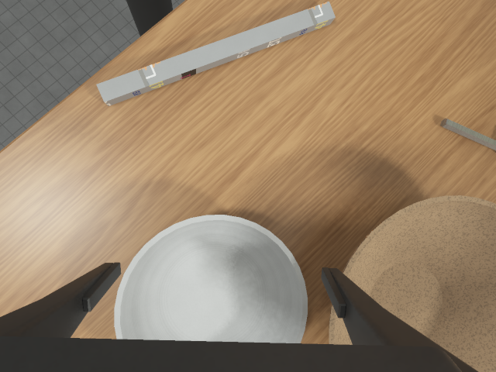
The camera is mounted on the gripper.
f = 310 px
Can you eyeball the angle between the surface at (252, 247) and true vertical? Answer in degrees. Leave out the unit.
48
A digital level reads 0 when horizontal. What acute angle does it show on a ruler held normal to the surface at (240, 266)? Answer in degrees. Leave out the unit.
89
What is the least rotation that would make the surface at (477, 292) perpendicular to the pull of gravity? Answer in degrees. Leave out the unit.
37
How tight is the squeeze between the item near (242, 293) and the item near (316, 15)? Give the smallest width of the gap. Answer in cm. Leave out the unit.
8
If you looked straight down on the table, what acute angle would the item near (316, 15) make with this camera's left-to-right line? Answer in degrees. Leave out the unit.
23
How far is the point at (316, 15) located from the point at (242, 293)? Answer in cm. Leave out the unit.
19
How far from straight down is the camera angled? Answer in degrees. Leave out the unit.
9
